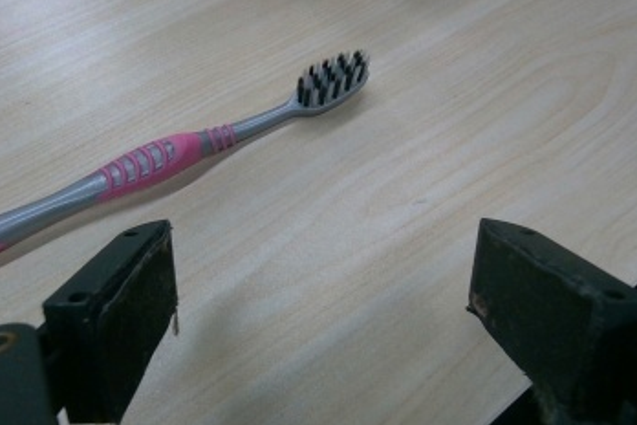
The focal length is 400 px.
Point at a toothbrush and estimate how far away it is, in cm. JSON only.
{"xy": [152, 162], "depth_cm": 13.3}
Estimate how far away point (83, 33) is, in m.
0.178
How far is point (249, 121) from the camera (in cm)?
14.6
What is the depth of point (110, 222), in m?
0.133
